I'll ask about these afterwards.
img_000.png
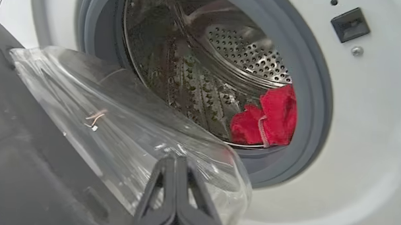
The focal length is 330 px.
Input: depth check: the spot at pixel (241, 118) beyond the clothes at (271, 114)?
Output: Yes
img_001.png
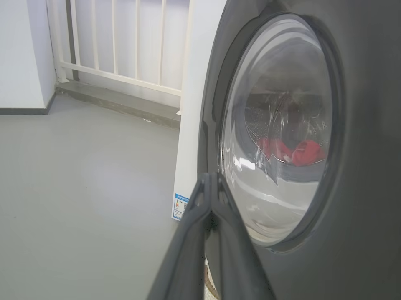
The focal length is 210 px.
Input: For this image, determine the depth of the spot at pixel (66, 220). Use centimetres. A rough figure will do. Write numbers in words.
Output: Sixty-nine centimetres
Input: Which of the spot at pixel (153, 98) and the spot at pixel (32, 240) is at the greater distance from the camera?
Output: The spot at pixel (153, 98)
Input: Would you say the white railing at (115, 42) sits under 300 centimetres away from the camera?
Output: Yes
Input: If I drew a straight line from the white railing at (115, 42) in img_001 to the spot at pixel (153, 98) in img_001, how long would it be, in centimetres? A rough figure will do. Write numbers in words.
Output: Forty-two centimetres
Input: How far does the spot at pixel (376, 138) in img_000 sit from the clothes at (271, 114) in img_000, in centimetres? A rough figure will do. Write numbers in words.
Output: Fifteen centimetres
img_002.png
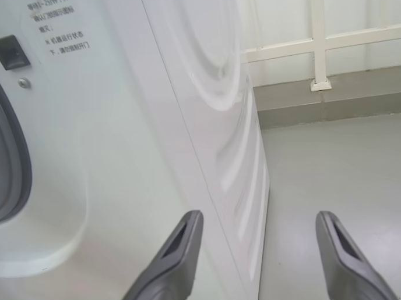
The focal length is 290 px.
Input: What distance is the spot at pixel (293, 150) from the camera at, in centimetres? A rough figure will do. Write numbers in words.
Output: Eighty-six centimetres
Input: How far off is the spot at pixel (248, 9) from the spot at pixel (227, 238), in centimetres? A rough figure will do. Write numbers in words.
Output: Eighty-five centimetres
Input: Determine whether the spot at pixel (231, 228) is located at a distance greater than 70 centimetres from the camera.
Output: No
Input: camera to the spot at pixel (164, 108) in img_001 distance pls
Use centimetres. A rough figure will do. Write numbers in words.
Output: One hundred thirty-seven centimetres
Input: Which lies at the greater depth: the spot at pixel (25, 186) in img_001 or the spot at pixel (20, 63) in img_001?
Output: The spot at pixel (20, 63) in img_001
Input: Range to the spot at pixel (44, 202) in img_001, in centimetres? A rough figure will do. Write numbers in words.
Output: Seventy-four centimetres
